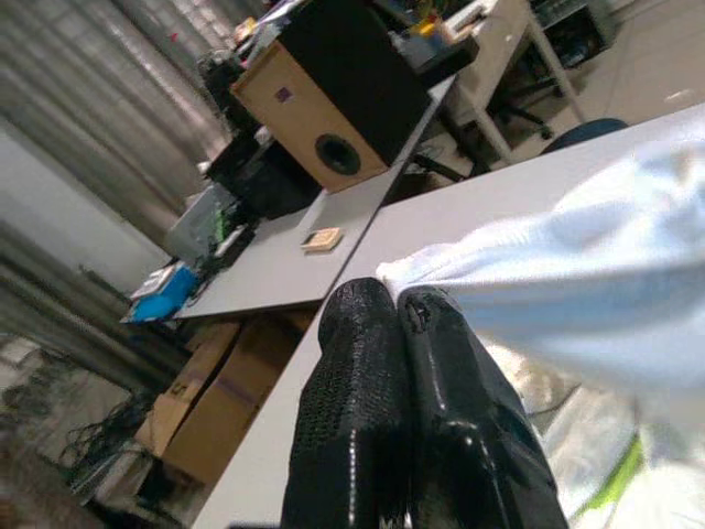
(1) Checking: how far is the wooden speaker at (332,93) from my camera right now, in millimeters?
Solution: Approx. 852 millimeters.
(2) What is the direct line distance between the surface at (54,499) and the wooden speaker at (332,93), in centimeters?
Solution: Approx. 112.6 centimeters.
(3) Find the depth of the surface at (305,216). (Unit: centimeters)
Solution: Approx. 106.9 centimeters.
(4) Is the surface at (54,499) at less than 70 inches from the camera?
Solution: Yes.
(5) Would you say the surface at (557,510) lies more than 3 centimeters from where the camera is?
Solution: Yes.
